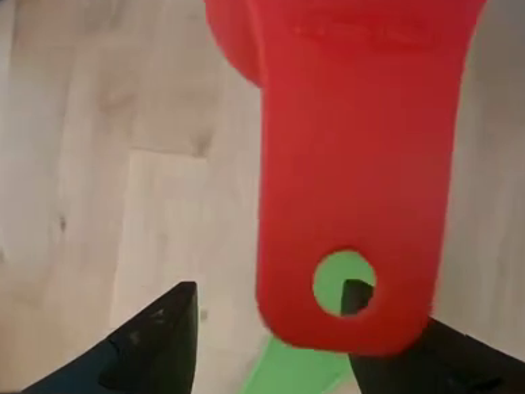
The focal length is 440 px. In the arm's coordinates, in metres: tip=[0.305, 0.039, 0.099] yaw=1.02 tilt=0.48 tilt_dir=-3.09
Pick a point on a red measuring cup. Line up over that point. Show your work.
Red measuring cup: pixel (349, 48)
Where the gripper would land: (315, 276)
Gap right in the picture: about 0.020 m
Gap up in the picture: about 0.043 m
Picture right, in the arm's axes = (cos(yaw), sin(yaw)) = (cos(1.02), sin(1.02)) = (0.523, 0.852)
Picture up, in the arm's axes = (-sin(yaw), cos(yaw)) = (-0.852, 0.523)
Move = gap right * picture right + gap up * picture up = 0.020 * (0.523, 0.852) + 0.043 * (-0.852, 0.523) = (-0.026, 0.040) m
Goal = tip + move = (0.305, 0.039) + (-0.026, 0.040) = (0.279, 0.079) m
Distance to move = sqrt((-0.026)^2 + 0.040^2) = 0.048 m
Already lined up (within 0.02 m)? 0.048 >= 0.02, so no
